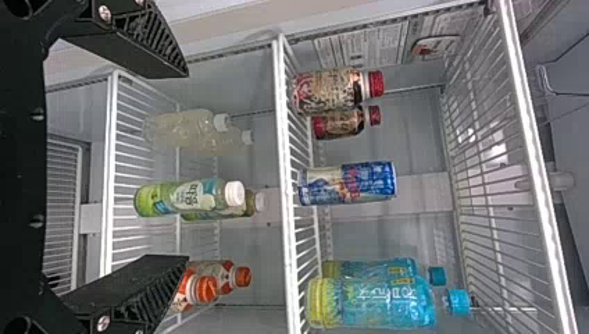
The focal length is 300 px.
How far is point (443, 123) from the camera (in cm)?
66.7
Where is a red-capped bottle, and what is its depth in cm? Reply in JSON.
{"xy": [338, 124], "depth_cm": 56.4}
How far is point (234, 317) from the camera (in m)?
0.62
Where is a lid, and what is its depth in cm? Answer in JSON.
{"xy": [234, 187], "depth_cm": 47.4}
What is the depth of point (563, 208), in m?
0.59
